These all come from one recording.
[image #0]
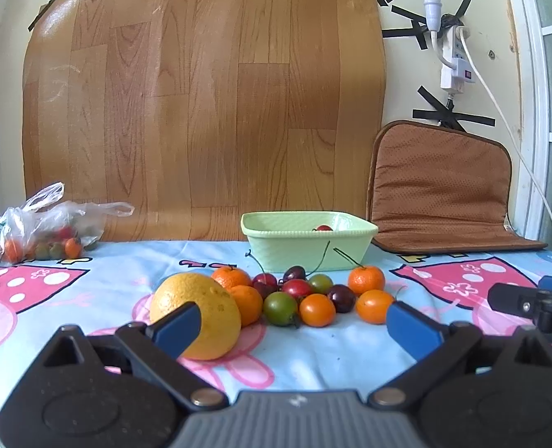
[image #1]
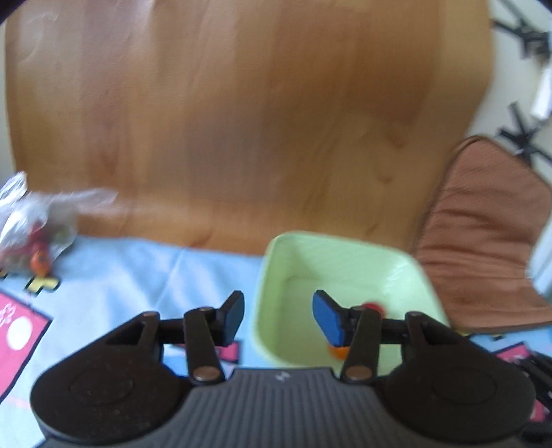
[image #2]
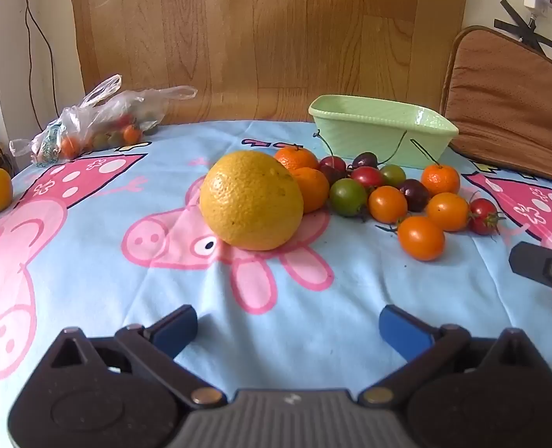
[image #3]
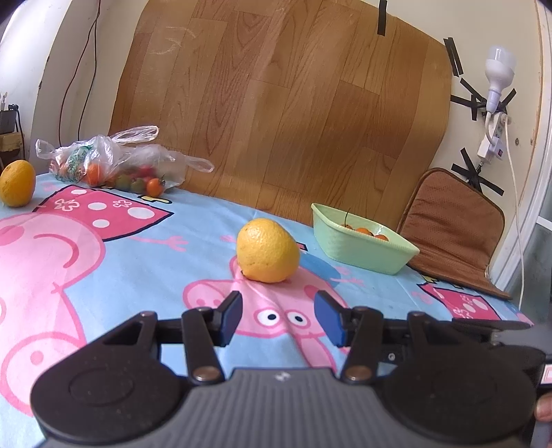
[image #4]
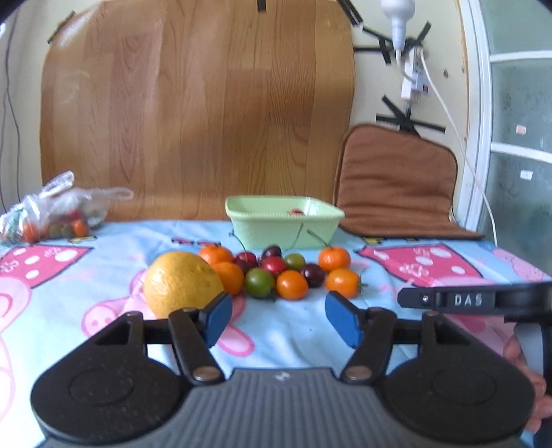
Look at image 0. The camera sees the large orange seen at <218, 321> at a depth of 19.4 cm.
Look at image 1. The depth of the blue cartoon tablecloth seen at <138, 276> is 25.8 cm.
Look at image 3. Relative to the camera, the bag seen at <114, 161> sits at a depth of 34.8 cm.
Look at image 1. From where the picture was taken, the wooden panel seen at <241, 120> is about 26.8 cm away.
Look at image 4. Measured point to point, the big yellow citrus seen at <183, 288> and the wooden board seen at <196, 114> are 41.8 cm apart.
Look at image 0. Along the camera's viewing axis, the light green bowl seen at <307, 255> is 36.7 cm out.
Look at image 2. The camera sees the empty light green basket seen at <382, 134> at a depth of 28.4 cm.
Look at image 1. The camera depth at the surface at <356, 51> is 20.8 cm.
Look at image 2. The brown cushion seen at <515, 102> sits 37.3 cm from the camera.
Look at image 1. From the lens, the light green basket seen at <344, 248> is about 30.2 cm away.
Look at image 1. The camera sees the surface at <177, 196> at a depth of 33.2 cm.
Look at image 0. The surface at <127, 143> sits 52.5 cm from the camera.
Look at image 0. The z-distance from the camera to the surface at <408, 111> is 55.1 cm.
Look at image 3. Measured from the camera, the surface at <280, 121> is 49.1 cm away.
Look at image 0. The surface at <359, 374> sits 18.7 cm from the camera.
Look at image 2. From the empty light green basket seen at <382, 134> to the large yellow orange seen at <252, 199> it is 19.6 cm.
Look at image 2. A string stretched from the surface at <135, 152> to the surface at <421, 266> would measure 37.8 cm.
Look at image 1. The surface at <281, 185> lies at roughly 32.6 cm from the camera.
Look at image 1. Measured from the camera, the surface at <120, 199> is 32.0 cm away.
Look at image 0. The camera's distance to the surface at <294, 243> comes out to 35.8 cm.
